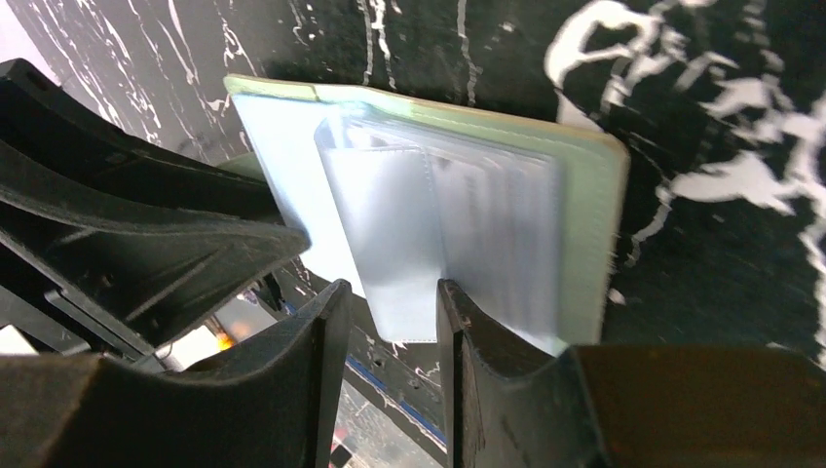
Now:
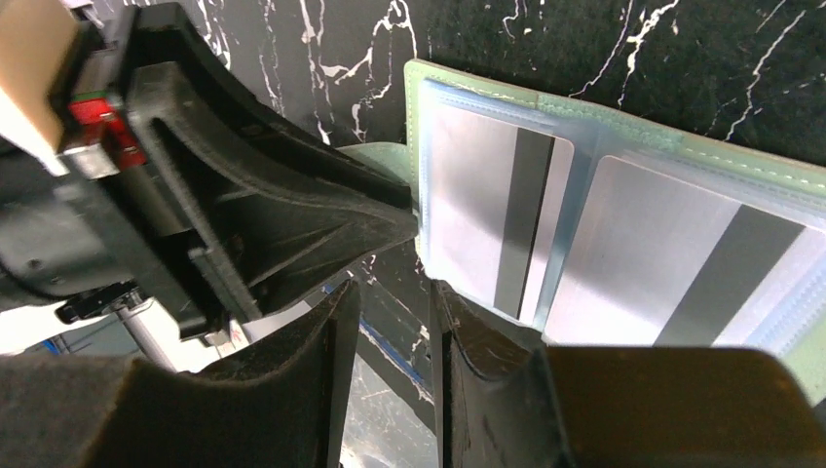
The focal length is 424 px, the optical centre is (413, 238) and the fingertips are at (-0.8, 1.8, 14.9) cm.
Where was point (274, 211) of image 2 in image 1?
[141, 244]
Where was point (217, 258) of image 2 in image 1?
[76, 298]
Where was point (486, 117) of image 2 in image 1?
[289, 117]
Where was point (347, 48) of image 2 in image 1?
[216, 82]
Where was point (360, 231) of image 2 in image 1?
[243, 252]
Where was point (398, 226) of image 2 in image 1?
[283, 242]
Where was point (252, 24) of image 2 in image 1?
[155, 76]
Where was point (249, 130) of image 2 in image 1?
[114, 159]
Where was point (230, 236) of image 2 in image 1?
[80, 275]
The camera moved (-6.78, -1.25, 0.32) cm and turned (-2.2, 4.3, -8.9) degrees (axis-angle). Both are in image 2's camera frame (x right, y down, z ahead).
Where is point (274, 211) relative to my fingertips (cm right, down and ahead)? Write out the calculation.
Same point in image 1: (141, 244)
Lens distortion: small
Corrected for the turn = (141, 244) rotated by (2.2, -4.3, 8.9) degrees = (97, 181)
Disparity in x = 97 − 274 = -177 px
Pixels from centre = 97 − 413 = -316 px
Depth = (focal length × move right − pixels from centre × move ahead) ÷ disparity = (424 × (-6.78) − (-316) × 0.32) ÷ (-177) = (-2874.72 − (-101.12)) ÷ (-177) = -2773.6 ÷ (-177) = 15.7 cm
Right of the camera = (x − centre x) × depth ÷ focal length = (274 − 413) × 15.7 ÷ 424 = -5.1 cm
Down from the camera = (y − centre y) × depth ÷ focal length = (211 − 238) × 15.7 ÷ 424 = -1.0 cm
Offset = (right, down, depth) − fingertips = (-5.1, -1.0, 15.7) − (-0.8, 1.8, 14.9) = (-4.3, -2.8, 0.8) cm
Would closing now pinch that exact spot? no
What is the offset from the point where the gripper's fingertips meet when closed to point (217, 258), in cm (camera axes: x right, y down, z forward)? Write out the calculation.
Same point in image 1: (76, 298)
Lens distortion: small
Corrected for the turn = (76, 298) rotated by (2.2, -4.3, 8.9) degrees = (17, 226)
Disparity in x = 17 − 217 = -200 px
Pixels from centre = 17 − 413 = -396 px
Depth = (focal length × move right − pixels from centre × move ahead) ÷ disparity = (424 × (-6.78) − (-396) × 0.32) ÷ (-200) = (-2874.72 − (-126.72)) ÷ (-200) = -2748 ÷ (-200) = 13.7 cm
Right of the camera = (x − centre x) × depth ÷ focal length = (217 − 413) × 13.7 ÷ 424 = -6.3 cm
Down from the camera = (y − centre y) × depth ÷ focal length = (258 − 238) × 13.7 ÷ 424 = 0.6 cm
Offset = (right, down, depth) − fingertips = (-6.3, 0.6, 13.7) − (-0.8, 1.8, 14.9) = (-5.5, -1.2, -1.2) cm
Would closing now pinch that exact spot? no
